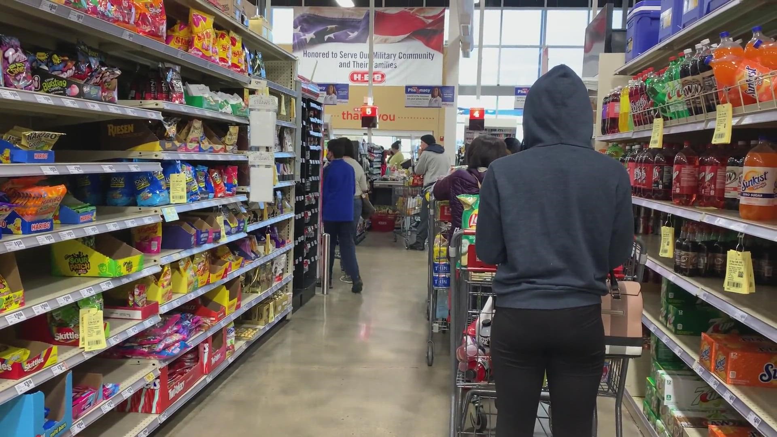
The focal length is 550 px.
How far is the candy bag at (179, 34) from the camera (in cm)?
336.9
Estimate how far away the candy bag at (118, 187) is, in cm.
299.8
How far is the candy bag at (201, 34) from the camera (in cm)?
340.2
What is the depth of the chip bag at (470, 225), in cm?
299.0
